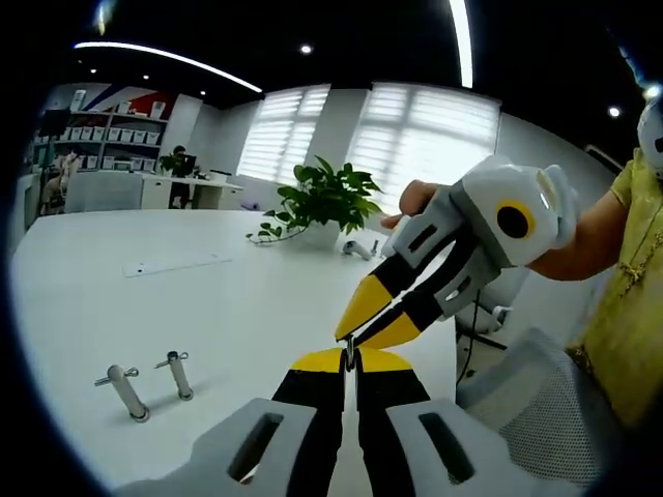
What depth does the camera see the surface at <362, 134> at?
251.3 cm.
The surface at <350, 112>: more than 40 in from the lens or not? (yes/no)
Yes.
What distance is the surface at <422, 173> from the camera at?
222.4 cm.
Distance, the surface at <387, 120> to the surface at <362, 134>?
38.3 cm.
